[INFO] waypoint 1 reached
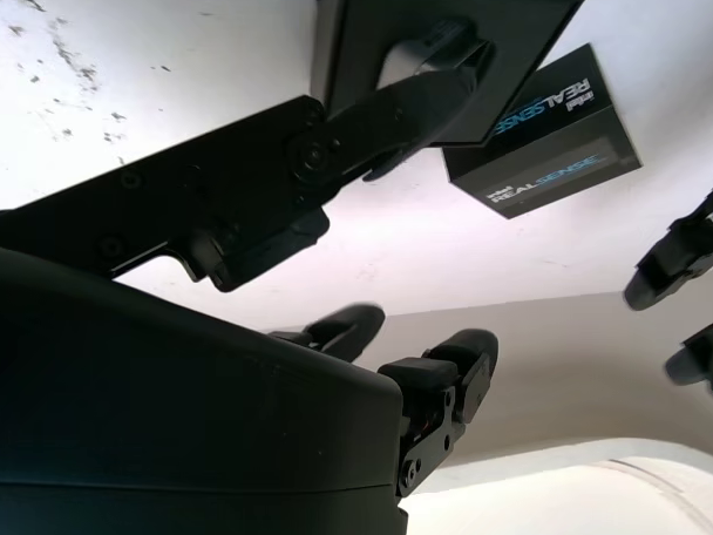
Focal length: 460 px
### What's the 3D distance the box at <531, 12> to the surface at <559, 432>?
About 44 in.

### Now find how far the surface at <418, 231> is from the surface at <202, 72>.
About 11 in.

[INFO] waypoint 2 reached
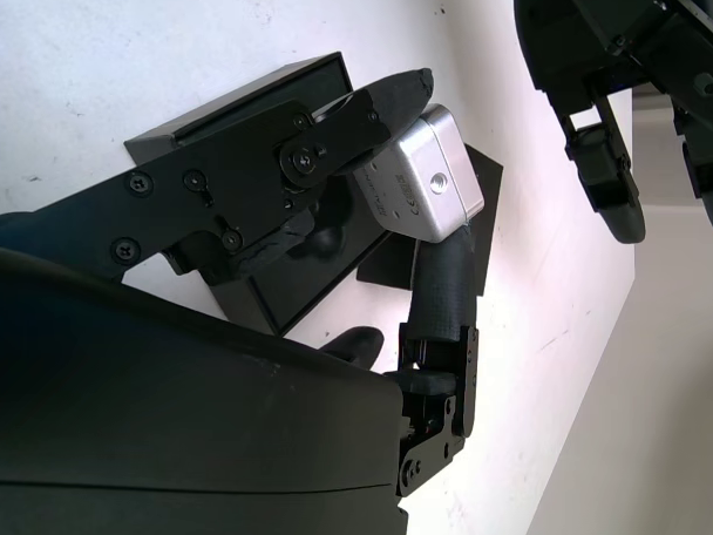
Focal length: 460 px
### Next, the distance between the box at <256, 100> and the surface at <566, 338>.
About 23 in.

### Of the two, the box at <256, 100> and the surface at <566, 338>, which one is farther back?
The surface at <566, 338>.

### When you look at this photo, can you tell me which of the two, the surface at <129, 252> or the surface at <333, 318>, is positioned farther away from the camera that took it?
The surface at <333, 318>.

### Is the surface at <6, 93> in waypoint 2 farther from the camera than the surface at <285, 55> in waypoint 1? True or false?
False.

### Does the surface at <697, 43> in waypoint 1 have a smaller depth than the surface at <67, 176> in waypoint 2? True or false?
False.

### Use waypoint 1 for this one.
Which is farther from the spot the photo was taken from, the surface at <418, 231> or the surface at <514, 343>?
The surface at <514, 343>.

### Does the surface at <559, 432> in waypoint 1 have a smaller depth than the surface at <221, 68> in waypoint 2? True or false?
False.

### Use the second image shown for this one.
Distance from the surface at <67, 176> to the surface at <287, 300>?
About 4 in.

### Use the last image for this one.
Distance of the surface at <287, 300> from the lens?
About 7 in.

